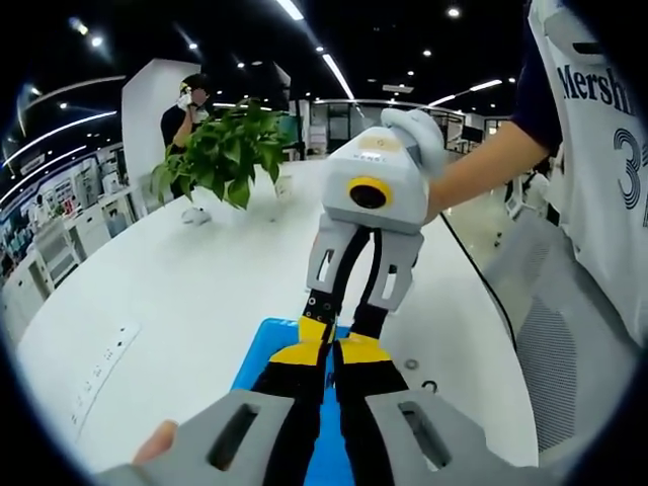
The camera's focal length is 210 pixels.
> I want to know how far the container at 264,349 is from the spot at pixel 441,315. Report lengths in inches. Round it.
10 inches.
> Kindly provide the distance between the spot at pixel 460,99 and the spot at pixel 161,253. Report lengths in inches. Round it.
271 inches.
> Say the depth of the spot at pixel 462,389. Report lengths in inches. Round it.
7 inches.
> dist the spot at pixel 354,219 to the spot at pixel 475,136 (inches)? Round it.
221 inches.
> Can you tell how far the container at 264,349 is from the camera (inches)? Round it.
8 inches.
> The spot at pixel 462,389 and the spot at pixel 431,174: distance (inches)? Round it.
9 inches.
